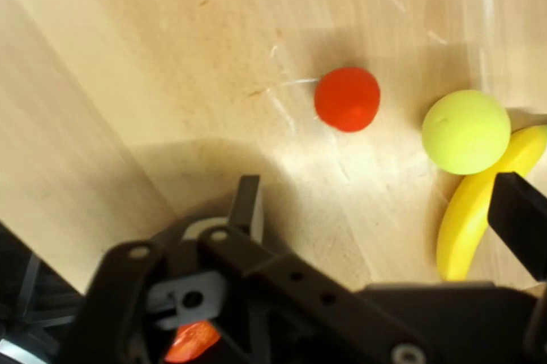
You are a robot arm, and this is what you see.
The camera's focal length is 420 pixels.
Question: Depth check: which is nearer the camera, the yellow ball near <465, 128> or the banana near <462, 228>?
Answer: yellow ball

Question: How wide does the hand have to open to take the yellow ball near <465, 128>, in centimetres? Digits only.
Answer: 6.0

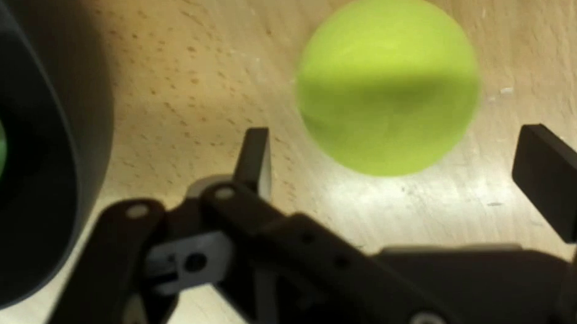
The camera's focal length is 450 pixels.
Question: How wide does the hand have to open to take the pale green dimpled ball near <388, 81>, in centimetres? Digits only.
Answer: 5.8

